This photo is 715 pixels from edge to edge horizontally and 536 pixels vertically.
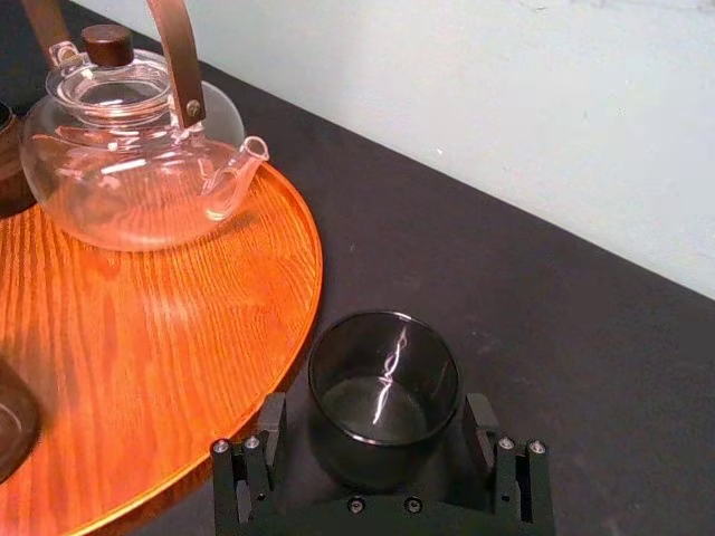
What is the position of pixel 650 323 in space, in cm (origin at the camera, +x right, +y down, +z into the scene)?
(19.8, 3.3, 29.7)

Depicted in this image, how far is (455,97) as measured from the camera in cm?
36.0

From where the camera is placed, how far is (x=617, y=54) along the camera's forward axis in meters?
0.276

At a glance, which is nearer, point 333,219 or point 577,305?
point 577,305

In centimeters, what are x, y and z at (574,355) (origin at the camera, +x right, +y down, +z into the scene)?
(13.4, 5.0, 27.3)

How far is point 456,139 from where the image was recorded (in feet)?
1.247

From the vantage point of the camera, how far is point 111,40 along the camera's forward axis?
0.245 m

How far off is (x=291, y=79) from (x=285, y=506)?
0.411 meters

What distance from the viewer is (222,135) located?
28.0 cm

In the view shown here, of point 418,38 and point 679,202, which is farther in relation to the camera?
point 418,38

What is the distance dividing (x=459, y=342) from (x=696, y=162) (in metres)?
0.193

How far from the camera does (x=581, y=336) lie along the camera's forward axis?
0.284 m

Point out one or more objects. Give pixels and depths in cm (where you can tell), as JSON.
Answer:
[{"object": "tray", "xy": [169, 369], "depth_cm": 24.0}, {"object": "glass", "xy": [383, 396]}, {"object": "black table", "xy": [581, 334], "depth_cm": 28.5}]

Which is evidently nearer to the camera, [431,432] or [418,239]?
[431,432]

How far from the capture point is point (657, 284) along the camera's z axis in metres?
0.324

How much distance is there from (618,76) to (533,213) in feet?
0.397

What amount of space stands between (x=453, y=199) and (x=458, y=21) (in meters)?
0.135

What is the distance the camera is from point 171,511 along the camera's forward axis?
194mm
